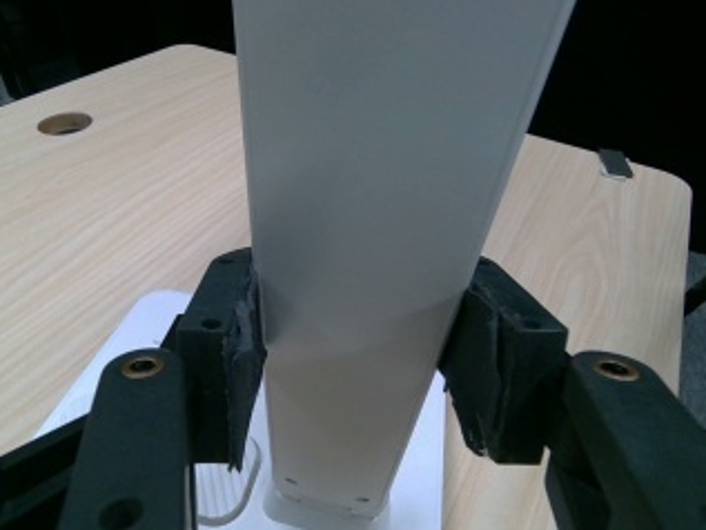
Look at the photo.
Query: Which is the more distant of the point at (23, 459) and the lamp post located at (373, 254)?
Result: the lamp post located at (373, 254)
Query: Which is the more distant of the point at (301, 359) and the point at (557, 234)?
Result: the point at (557, 234)
Query: Which is the more distant of the point at (275, 52) and the point at (45, 261)?
Result: the point at (45, 261)
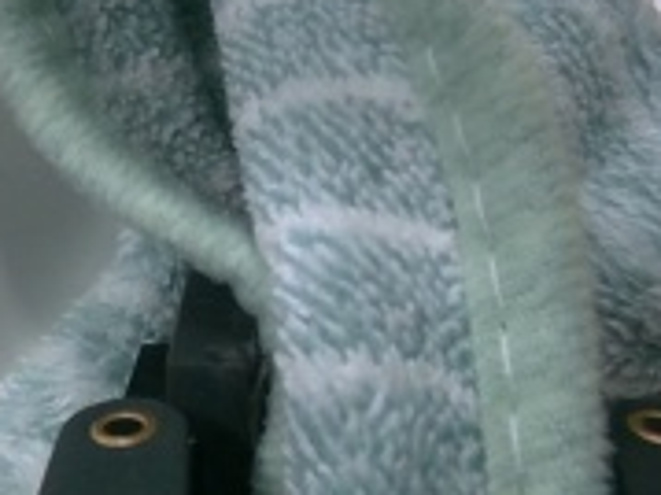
Query: Which is the more distant of the point at (286, 330) and the point at (592, 16)?
Result: the point at (592, 16)
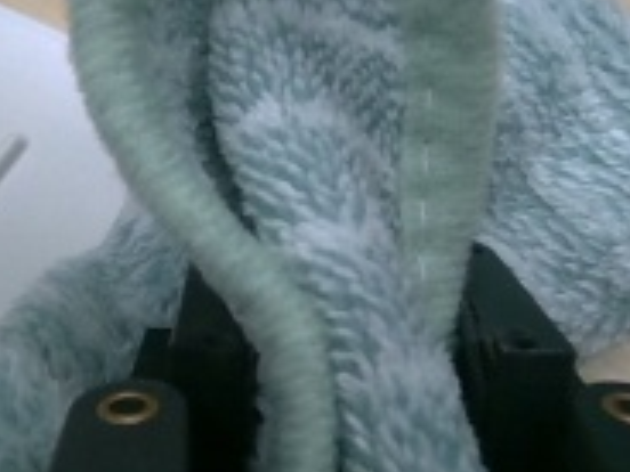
Query: Which is the more distant of the point at (152, 152) and the pale blue-green terry cloth located at (611, 176)?
Result: the pale blue-green terry cloth located at (611, 176)
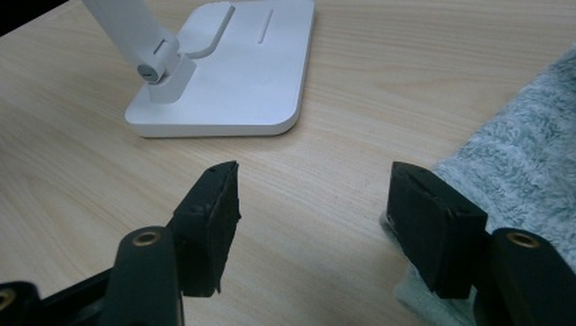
Query: Which is the more distant of the point at (78, 45) and the point at (330, 93)?
Result: the point at (78, 45)
